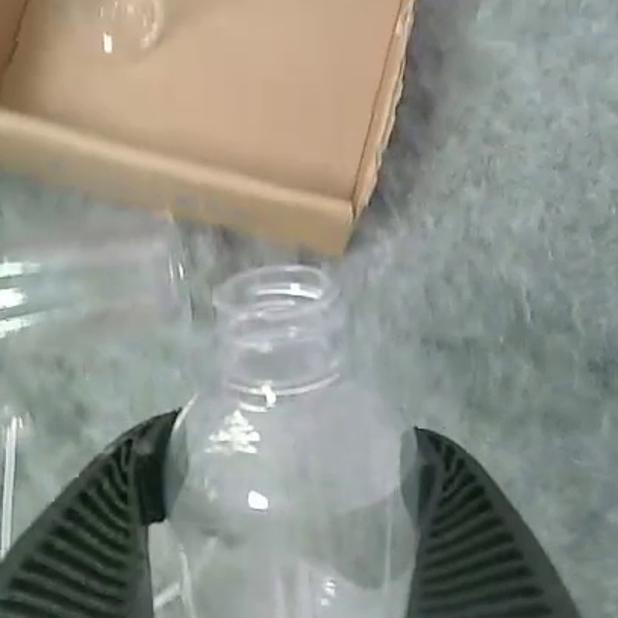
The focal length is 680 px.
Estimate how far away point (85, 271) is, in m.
0.270
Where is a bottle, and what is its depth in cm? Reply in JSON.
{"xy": [291, 461], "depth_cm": 11.8}
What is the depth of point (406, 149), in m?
0.276
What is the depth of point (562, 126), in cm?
27.7
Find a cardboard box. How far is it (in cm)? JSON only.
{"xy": [247, 126], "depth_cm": 28.2}
